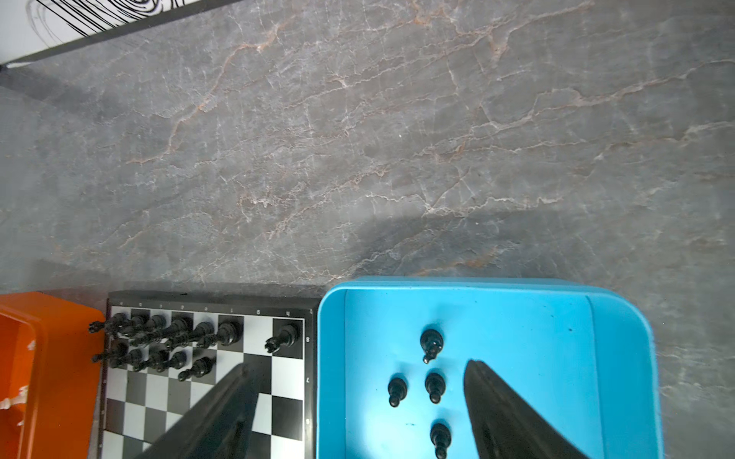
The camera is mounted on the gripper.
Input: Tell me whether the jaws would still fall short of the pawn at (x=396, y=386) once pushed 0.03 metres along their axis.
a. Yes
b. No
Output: a
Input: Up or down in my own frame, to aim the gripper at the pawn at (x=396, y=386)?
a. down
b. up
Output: a
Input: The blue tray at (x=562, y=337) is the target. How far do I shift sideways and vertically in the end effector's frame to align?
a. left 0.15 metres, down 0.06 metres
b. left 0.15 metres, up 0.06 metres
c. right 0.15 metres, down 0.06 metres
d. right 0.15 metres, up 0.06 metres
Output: c
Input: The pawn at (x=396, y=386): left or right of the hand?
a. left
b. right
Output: b
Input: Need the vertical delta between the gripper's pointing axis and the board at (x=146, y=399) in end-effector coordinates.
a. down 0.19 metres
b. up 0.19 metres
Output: a
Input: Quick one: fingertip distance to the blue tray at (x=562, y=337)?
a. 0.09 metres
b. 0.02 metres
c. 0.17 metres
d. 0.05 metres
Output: c
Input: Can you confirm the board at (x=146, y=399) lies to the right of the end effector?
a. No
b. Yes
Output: a
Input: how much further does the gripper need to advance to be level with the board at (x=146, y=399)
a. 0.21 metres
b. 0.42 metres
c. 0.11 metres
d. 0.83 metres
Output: c
